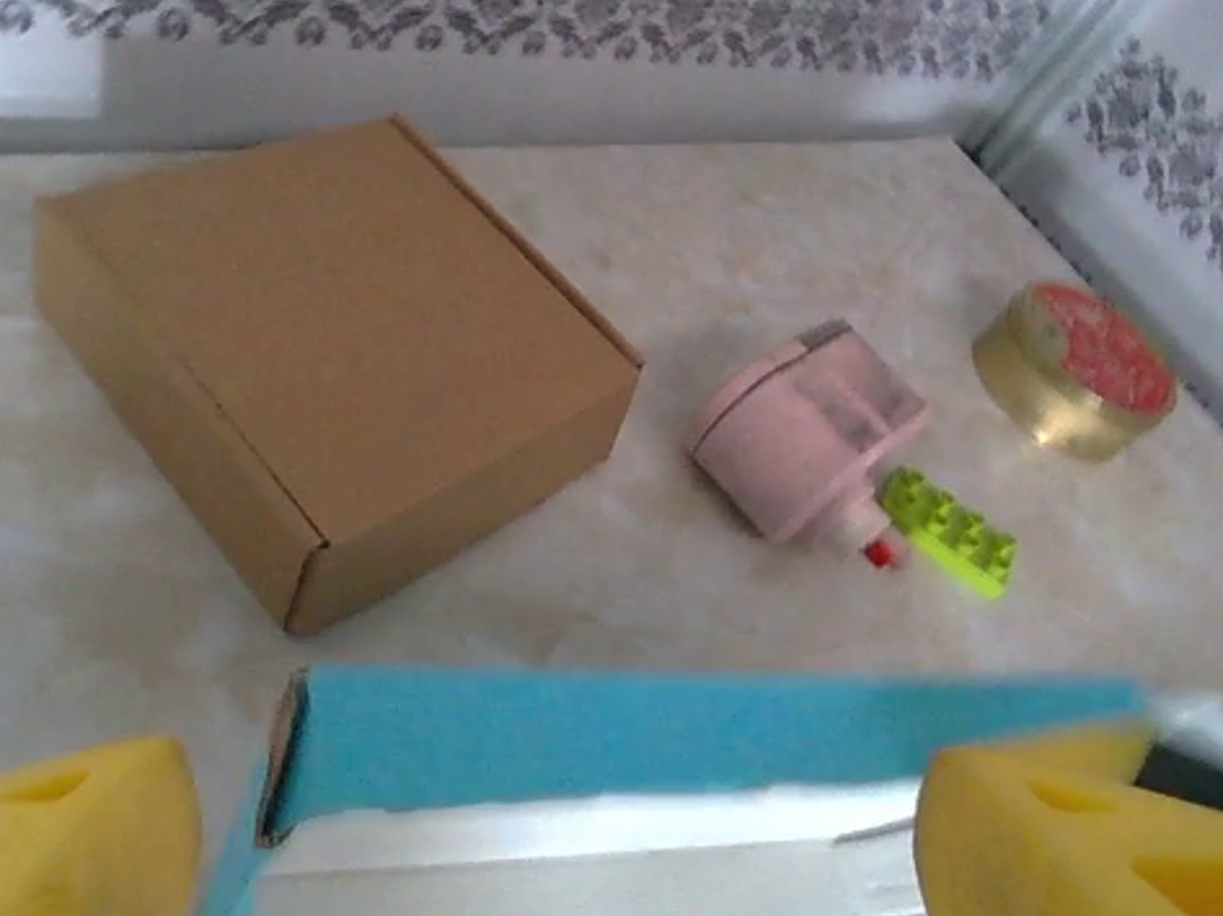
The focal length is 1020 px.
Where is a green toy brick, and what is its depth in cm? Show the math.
Position in the image: (950, 534)
Edges: (882, 482), (1010, 579)
Span in pixels = √((1010 - 882)² + (579 - 482)²) = 161 px
Physical span ≈ 6.7 cm
Depth = focal length × physical span / span in pixels = 1020 × 6.7 / 161 = 42.4 cm
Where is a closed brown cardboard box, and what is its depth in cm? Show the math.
Position in the image: (324, 350)
Edges: (205, 161), (490, 532)
Span in pixels = √((490 - 205)² + (532 - 161)²) = 468 px
Physical span ≈ 16.4 cm
Depth = focal length × physical span / span in pixels = 1020 × 16.4 / 468 = 35.7 cm
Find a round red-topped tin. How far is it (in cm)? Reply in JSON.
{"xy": [1071, 368], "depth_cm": 51.4}
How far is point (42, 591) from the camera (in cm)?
29.7
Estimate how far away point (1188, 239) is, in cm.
68.3
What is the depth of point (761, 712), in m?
0.196
